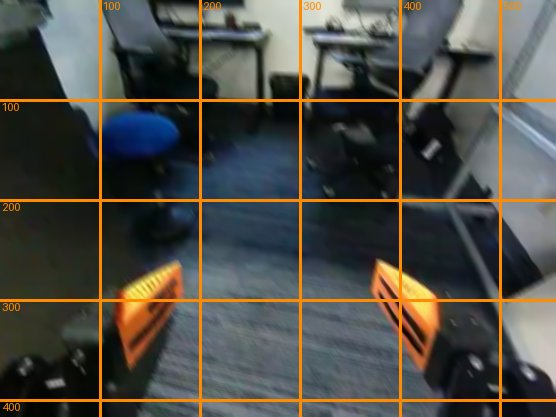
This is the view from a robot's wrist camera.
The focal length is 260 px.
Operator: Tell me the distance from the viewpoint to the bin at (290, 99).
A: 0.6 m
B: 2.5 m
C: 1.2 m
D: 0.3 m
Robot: B
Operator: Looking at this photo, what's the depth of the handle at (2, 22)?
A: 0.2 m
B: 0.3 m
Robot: B
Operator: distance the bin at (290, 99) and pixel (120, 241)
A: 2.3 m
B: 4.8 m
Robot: A
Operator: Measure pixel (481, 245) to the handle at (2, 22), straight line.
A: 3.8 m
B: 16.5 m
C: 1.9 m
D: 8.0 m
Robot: C
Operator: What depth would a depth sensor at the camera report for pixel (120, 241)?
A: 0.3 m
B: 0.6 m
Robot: B
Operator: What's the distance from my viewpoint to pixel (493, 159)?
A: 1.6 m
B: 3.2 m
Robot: A
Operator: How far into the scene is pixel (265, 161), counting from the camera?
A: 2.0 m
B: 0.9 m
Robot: A
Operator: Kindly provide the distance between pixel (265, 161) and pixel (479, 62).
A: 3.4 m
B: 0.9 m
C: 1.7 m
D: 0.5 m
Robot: C
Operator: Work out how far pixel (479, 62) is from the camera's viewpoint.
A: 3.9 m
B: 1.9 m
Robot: B
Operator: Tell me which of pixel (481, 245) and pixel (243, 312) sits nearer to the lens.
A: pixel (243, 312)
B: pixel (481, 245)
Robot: A
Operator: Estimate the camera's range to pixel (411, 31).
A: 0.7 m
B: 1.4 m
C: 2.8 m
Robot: B
